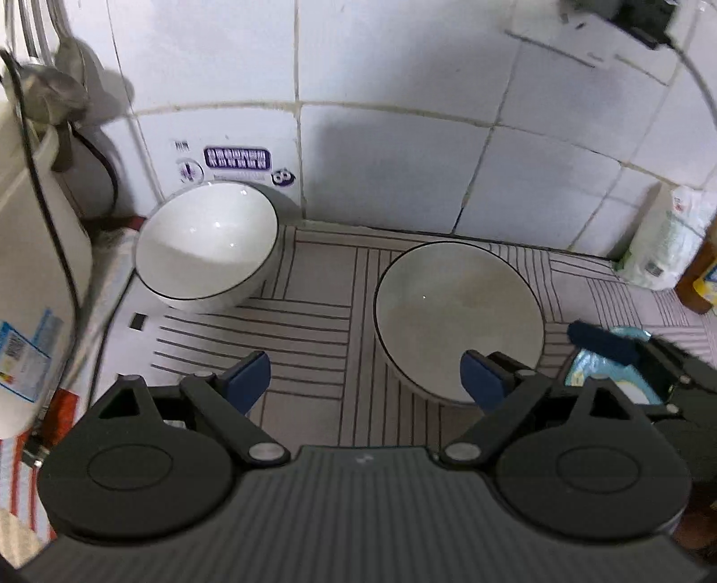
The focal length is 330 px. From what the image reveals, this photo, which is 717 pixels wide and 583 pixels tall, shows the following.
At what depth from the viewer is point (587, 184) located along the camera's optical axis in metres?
0.26

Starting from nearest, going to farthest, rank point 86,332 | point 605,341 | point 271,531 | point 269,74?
point 271,531
point 605,341
point 269,74
point 86,332

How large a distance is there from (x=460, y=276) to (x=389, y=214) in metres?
0.10

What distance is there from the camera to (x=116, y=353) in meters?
0.22

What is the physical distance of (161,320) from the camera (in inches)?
9.42

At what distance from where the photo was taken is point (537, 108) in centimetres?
20.7

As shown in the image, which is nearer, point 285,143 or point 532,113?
point 532,113

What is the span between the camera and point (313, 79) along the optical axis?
0.20 meters

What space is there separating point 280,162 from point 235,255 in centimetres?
9.0

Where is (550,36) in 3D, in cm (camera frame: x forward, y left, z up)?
(15.2, -12.5, 16.2)

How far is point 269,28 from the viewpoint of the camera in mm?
169

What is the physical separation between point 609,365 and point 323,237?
28.2 cm

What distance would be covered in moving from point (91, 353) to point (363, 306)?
0.25 meters

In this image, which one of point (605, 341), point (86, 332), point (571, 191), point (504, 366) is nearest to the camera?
point (504, 366)

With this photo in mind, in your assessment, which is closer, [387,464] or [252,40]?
[387,464]

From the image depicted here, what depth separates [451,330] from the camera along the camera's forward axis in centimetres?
25.2

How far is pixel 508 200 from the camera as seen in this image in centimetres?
28.7

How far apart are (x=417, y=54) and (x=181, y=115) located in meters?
0.19

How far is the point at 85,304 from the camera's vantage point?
237 mm

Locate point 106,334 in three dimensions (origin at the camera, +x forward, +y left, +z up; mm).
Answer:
(223, 223, -48)

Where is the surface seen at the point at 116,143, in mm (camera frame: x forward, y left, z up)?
(233, 236, 129)

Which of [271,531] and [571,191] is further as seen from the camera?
[571,191]
